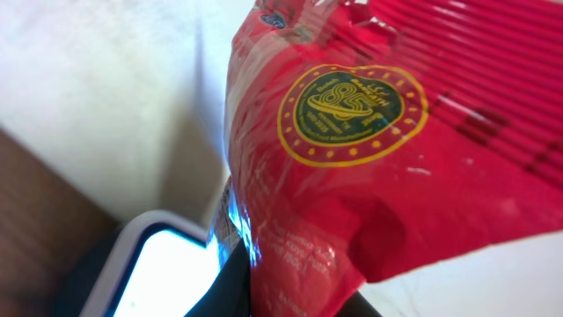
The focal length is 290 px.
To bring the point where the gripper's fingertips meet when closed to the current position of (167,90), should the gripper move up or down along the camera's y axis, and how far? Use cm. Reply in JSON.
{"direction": "up", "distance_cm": 8.1}

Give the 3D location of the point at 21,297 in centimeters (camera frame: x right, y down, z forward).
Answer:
(-15.5, 8.4, 17.0)

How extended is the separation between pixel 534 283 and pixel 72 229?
1.260ft

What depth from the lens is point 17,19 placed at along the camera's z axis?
0.176 metres

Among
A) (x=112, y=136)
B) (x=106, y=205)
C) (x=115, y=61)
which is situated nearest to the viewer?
(x=115, y=61)

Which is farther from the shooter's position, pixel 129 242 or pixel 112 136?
pixel 112 136

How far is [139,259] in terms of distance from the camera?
0.157 m

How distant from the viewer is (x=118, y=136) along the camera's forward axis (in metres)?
0.211

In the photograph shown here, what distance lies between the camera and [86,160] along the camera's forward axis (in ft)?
0.721

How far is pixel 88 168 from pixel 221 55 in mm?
141

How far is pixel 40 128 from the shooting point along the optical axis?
0.209m

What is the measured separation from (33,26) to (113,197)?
0.129 meters

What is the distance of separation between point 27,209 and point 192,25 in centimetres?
17.0

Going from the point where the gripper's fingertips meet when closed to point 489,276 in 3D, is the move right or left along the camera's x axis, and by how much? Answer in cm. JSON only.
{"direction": "right", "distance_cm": 18.2}

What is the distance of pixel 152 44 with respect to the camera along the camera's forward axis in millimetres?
180

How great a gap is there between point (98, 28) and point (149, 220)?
12.3 cm

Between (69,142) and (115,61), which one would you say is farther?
(69,142)

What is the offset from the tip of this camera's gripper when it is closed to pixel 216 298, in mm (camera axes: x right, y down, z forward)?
(-12, -6, -37)

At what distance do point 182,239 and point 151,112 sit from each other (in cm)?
9.2

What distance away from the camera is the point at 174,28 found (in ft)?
0.577

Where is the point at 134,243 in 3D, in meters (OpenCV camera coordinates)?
(-0.079, 0.047, 0.154)

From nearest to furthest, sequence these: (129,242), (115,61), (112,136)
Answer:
1. (129,242)
2. (115,61)
3. (112,136)

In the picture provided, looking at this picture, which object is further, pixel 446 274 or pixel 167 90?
pixel 446 274

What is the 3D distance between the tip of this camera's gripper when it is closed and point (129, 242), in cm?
10.0

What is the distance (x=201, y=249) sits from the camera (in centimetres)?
18.8

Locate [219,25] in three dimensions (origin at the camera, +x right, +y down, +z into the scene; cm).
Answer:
(-3.7, -8.1, 17.5)

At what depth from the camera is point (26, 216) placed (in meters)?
0.194
